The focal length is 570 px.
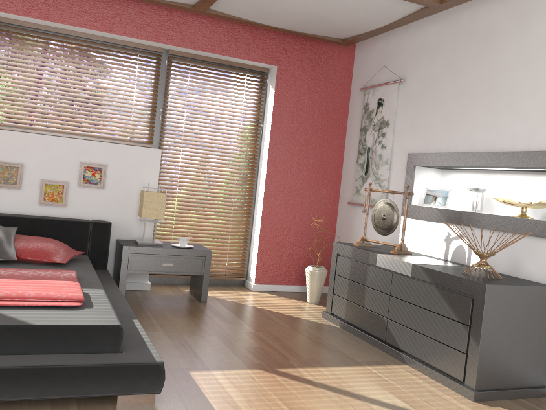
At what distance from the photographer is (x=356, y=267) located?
4.17 m

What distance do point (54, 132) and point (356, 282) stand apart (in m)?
2.78

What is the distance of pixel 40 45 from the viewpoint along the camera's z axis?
15.5ft

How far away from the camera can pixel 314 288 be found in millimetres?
5008

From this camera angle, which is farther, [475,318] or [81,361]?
[475,318]

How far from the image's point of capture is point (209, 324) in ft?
13.1

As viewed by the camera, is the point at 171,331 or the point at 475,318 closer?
the point at 475,318

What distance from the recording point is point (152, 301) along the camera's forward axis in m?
4.51

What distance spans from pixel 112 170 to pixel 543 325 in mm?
3369

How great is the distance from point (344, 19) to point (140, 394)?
314 cm

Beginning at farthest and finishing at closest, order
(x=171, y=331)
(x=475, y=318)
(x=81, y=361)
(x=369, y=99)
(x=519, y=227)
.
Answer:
(x=369, y=99)
(x=171, y=331)
(x=519, y=227)
(x=475, y=318)
(x=81, y=361)

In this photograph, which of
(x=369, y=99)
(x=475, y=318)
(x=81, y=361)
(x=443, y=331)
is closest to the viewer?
(x=81, y=361)

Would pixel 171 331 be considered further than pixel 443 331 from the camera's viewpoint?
Yes

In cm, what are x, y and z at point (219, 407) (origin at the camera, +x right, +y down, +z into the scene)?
(-24, 89, 256)

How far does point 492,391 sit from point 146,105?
360cm

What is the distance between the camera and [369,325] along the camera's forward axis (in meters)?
3.94

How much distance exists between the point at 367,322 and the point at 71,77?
312cm

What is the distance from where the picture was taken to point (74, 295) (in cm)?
287

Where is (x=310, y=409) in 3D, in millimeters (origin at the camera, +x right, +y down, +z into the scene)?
(171, 932, 2636)

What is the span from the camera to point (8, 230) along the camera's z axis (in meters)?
3.99

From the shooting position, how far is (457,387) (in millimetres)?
3059

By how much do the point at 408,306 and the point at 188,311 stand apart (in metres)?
1.66

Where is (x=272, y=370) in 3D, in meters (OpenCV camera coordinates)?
(0.00, 0.90, 3.14)
